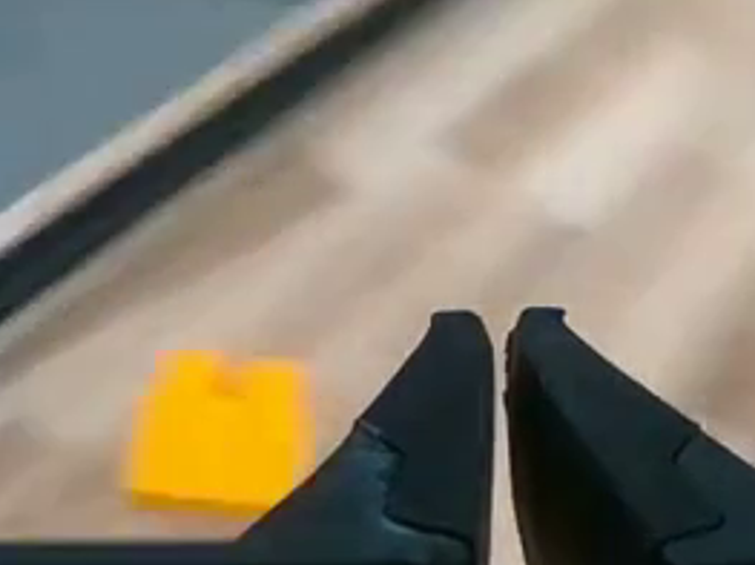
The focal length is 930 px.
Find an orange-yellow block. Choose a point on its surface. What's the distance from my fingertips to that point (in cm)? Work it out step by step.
Where the fingertips would meet: pixel (502, 349), depth ≈ 11.0 cm
Orange-yellow block: pixel (219, 448), depth ≈ 34.8 cm
Forward = object depth - fingertip depth = 34.8 - 11.0 = 23.8 cm
Right of the fingertips ≈ -8.4 cm
Down from the fingertips ≈ 7.9 cm
Straight-line distance = √(forward² + right² + down²) = √(23.8² + (-8.4)² + 7.9²) = 26.4 cm
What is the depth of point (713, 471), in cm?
6.7
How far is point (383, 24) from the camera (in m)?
0.48
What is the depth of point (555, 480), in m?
0.08
